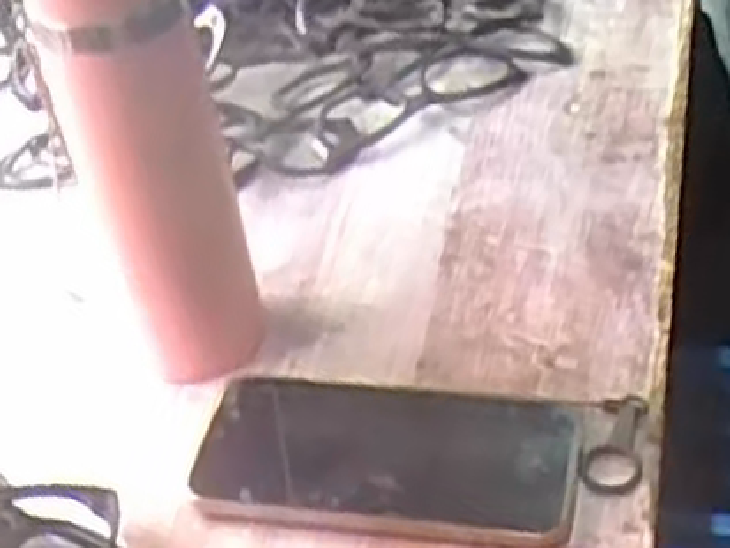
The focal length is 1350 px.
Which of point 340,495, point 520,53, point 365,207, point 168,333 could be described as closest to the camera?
point 340,495

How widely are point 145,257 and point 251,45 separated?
280mm

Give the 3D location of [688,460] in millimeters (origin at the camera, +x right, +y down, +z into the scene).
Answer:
(281, 162, 1173)

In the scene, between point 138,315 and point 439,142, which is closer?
point 138,315

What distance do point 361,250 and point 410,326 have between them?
0.063 metres

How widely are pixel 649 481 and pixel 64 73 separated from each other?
0.291 meters

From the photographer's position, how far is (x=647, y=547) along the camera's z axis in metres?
0.526

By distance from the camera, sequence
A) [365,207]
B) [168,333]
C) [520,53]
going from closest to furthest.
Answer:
[168,333] < [365,207] < [520,53]

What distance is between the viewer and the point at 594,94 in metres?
0.785

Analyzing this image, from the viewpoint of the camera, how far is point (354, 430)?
0.579 m

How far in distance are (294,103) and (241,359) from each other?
23.4cm

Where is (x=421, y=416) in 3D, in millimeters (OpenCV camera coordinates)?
(24, 61, 581)

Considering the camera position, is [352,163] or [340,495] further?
[352,163]

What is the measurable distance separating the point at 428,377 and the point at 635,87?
257mm

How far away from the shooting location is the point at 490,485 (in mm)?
554

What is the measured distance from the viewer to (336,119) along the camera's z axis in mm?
784

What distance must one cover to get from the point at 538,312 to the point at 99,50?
0.239m

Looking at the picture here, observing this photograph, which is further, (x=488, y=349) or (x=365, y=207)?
(x=365, y=207)

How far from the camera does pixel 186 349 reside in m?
0.627

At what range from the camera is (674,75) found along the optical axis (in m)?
0.769

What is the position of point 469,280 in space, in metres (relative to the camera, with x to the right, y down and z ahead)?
(0.051, 0.003, 0.668)

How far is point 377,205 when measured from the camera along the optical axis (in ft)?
2.366

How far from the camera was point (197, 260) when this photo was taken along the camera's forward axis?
605 mm
